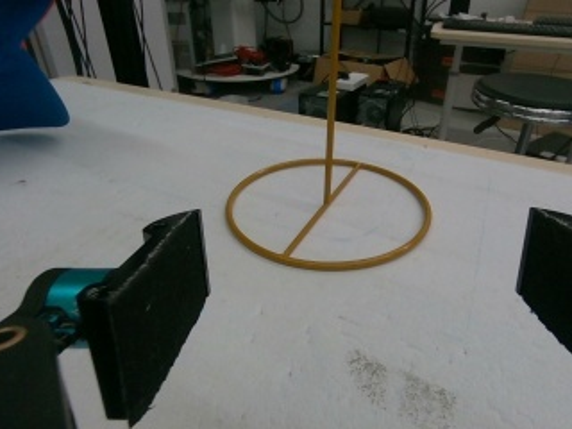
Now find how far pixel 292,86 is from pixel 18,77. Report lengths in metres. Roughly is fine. Approximately 2.74 m.
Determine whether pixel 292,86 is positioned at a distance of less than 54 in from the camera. no
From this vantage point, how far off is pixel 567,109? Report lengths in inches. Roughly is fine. 32 in.
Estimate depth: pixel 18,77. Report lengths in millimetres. Approximately 400 mm.
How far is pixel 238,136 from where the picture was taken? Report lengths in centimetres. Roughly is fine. I'd say 44 cm.
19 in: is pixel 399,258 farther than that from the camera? no
